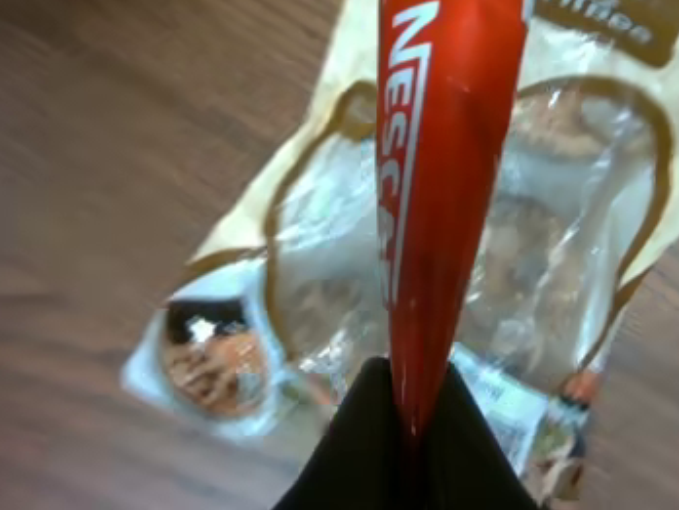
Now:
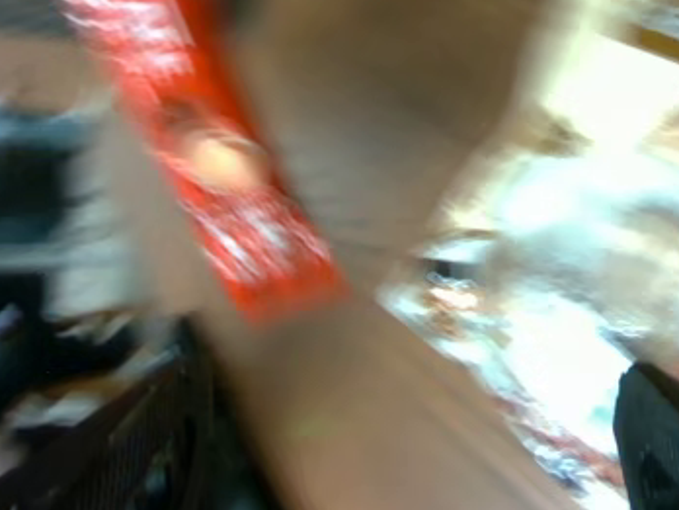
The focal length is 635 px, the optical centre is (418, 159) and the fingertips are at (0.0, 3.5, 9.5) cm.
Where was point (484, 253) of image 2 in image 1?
[254, 277]
